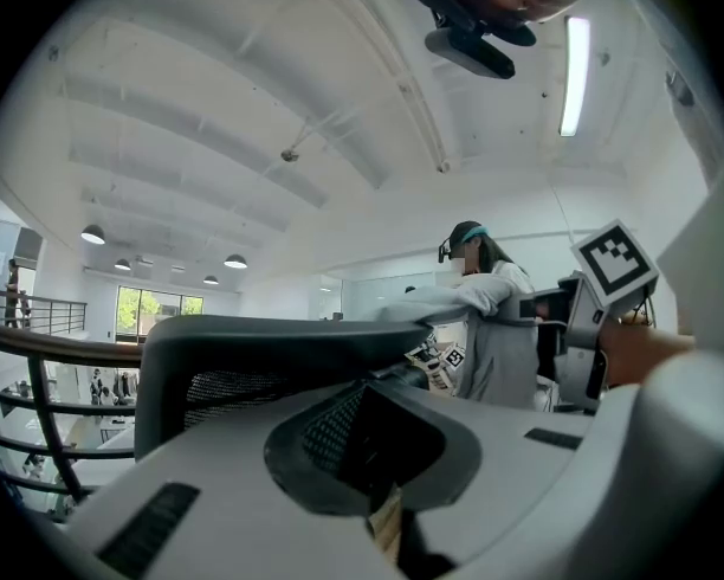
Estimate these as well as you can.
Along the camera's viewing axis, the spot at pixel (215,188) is 3.0 m out.
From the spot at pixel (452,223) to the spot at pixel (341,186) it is 2.4 m.
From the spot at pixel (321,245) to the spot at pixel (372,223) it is 1.4 m.
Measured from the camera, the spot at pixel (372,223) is 3.3 m away.
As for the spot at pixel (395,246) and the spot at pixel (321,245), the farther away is the spot at pixel (321,245).
